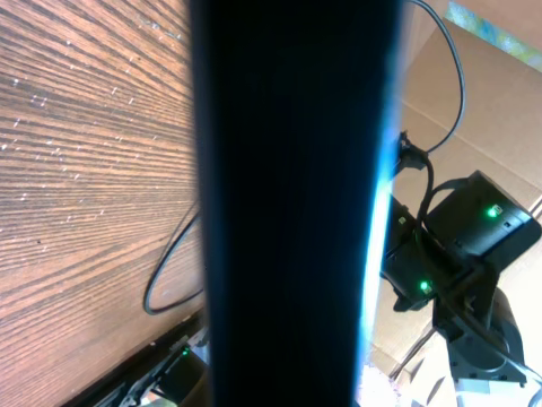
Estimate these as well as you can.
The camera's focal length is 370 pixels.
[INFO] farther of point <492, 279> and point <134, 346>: Point <134, 346>.
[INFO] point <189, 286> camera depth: 457 mm.
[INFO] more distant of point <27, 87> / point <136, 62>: Point <136, 62>.
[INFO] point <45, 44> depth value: 122 mm.
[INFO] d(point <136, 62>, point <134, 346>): 363 mm.
